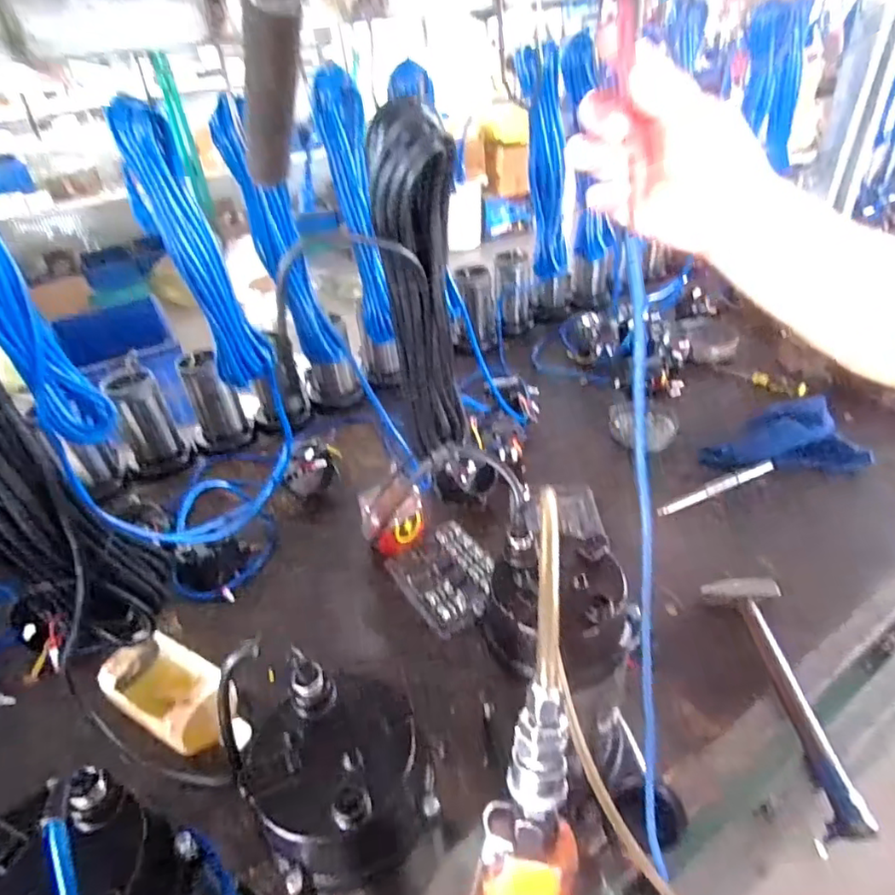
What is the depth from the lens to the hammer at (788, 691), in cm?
72.7
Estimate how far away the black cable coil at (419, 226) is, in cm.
51.7
